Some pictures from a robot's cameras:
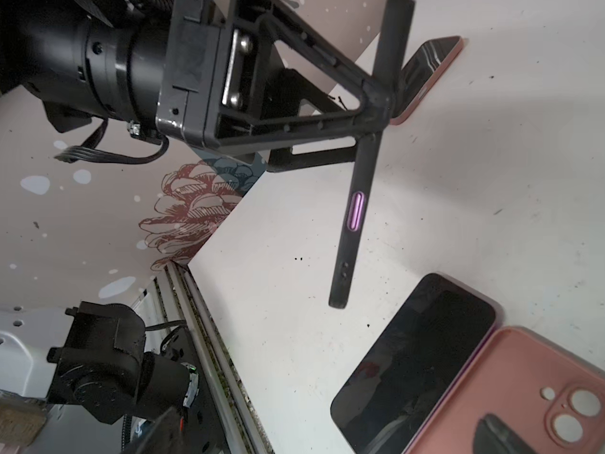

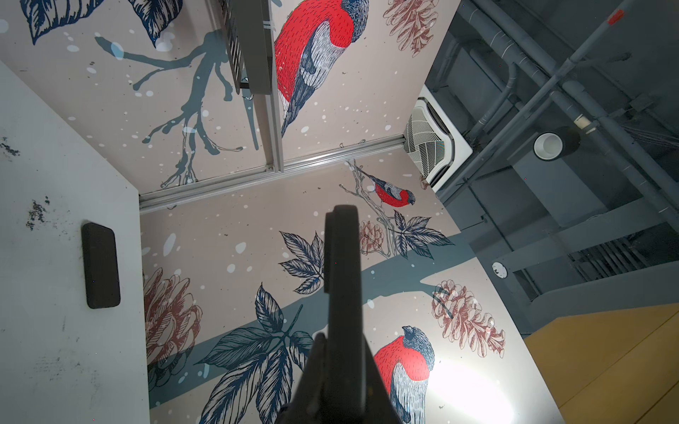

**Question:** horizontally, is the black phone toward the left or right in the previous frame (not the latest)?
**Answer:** right

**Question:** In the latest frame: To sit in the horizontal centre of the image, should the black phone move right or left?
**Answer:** right

